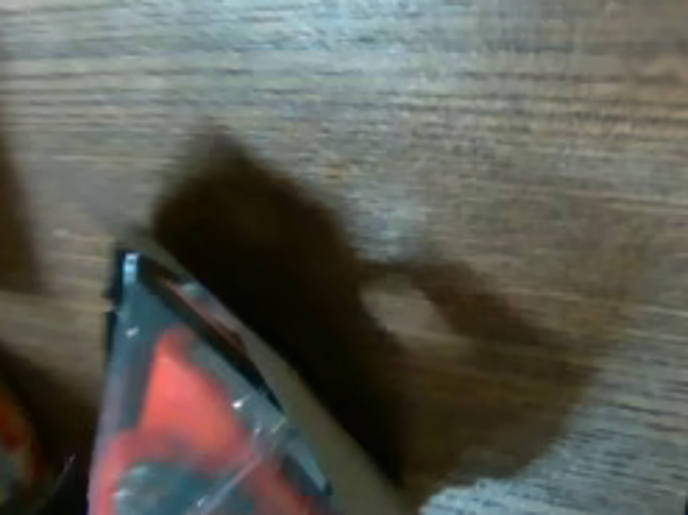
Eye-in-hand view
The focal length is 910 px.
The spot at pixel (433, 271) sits 12.5 cm from the camera.
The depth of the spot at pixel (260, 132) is 13.2 cm.
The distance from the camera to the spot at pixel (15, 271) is 17.3 cm.
